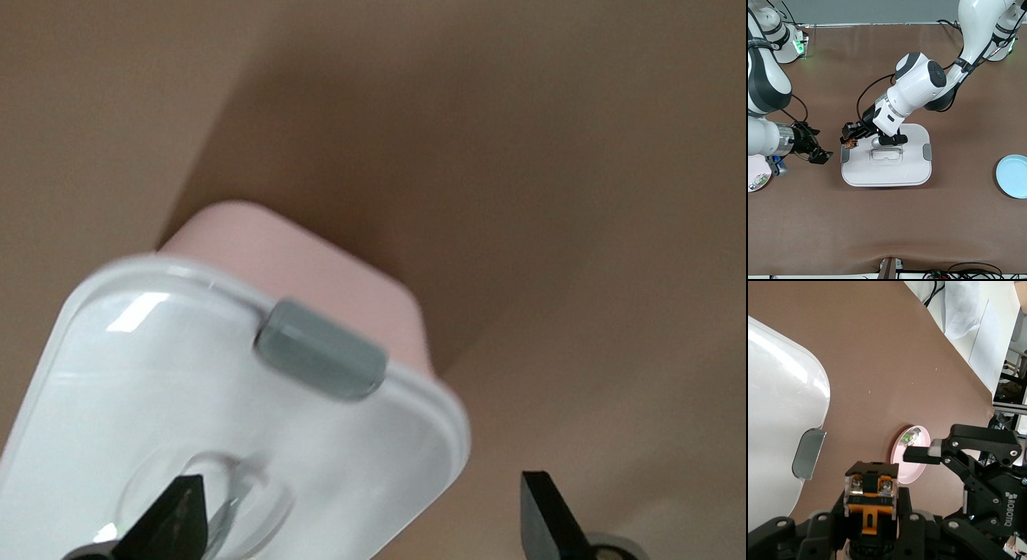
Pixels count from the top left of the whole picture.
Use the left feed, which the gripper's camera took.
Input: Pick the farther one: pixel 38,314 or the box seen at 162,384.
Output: pixel 38,314
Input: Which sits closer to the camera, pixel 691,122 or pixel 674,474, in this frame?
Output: pixel 691,122
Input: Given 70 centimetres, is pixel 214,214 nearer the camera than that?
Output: Yes.
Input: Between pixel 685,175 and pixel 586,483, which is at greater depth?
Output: pixel 586,483
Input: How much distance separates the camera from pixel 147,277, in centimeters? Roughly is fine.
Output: 26
